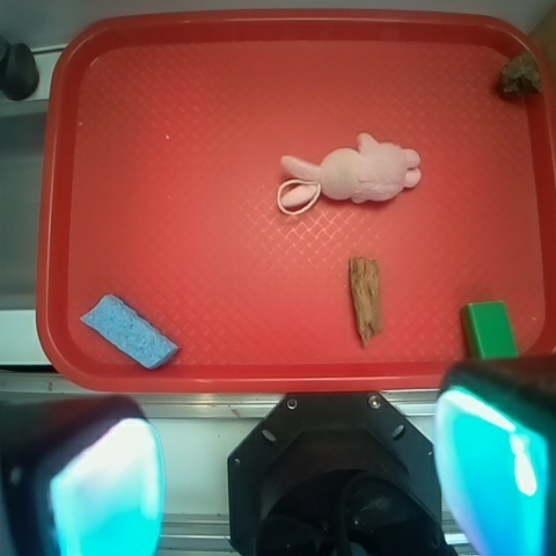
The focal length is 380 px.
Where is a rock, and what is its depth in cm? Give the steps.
Pixel: (518, 74)
Endpoints: (499, 79), (538, 71)
Size in the image = √((538 - 499)² + (79 - 71)²) = 40 px
Physical size ≈ 3.0 cm
Distance = focal length × physical size / size in the image = 380 × 3.0 / 40 = 28.5 cm
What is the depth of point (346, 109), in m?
0.310
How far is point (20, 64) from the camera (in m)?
0.286
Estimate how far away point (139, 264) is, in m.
0.295
